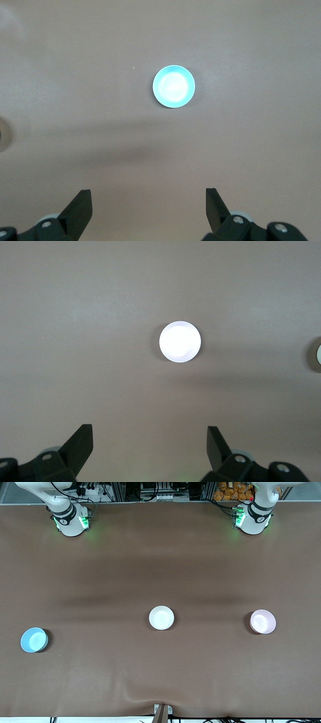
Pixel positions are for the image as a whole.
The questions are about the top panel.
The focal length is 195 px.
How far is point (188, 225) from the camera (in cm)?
64.5
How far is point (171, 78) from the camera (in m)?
0.587
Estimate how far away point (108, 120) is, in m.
0.611
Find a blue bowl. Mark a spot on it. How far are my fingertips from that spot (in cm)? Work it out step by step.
Where the fingertips would meet: at (149, 191), depth ≈ 16.4 cm
Blue bowl: at (173, 86), depth ≈ 59.0 cm
Forward = object depth − fingertip depth = 59.0 − 16.4 = 42.6 cm
Right of the fingertips ≈ 4.7 cm
Down from the fingertips ≈ -16.5 cm
Distance = √(forward² + right² + down²) = √(42.6² + 4.7² + (-16.5)²) = 45.9 cm
